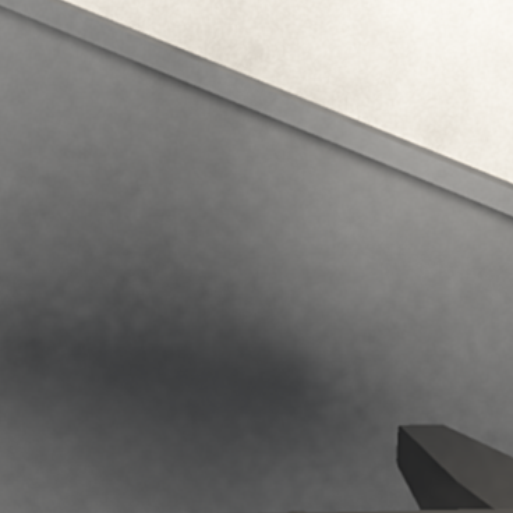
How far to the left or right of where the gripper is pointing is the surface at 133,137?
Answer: 0.4 centimetres to the left
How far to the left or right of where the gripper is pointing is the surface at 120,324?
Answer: 0.9 centimetres to the left
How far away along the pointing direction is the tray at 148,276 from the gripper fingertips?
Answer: 10.0 centimetres
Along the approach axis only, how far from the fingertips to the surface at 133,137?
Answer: 9.7 centimetres
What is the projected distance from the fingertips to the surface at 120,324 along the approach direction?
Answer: 10.4 centimetres
